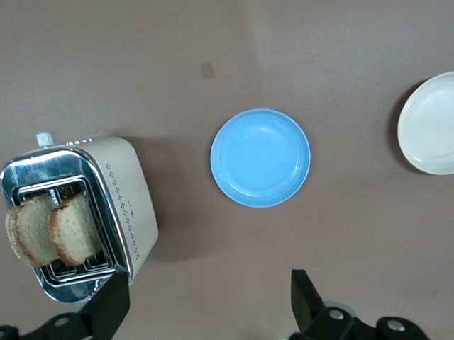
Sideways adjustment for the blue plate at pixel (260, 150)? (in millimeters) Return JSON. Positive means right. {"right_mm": 73}
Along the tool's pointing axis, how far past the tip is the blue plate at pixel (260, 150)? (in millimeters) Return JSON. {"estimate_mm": 401}
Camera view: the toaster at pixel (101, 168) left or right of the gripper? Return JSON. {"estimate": "left"}
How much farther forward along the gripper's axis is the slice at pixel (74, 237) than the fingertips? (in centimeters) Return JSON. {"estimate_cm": 23.1}
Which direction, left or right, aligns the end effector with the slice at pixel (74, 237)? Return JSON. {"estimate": "left"}
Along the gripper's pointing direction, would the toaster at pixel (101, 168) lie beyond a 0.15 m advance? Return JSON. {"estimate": true}
